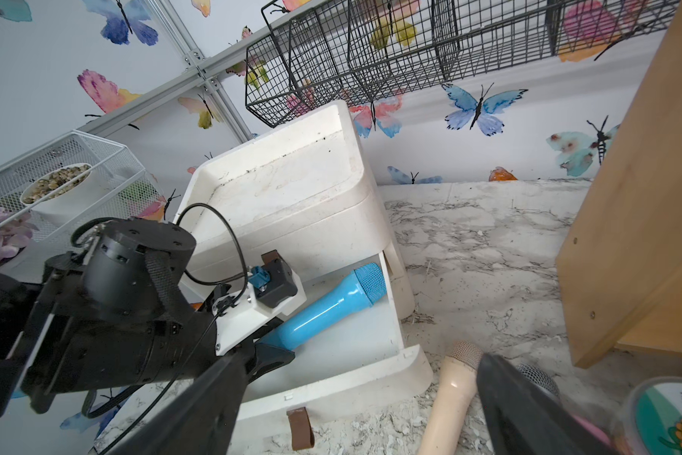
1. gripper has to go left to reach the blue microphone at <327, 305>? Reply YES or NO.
YES.
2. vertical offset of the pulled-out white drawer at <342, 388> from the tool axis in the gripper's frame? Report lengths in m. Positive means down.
0.140
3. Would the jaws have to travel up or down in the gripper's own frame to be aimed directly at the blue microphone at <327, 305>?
down
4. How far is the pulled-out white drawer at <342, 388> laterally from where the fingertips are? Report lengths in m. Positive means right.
-0.011
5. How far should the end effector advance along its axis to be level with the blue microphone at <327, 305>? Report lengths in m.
0.154
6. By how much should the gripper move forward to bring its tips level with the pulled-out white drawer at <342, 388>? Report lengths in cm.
8.5
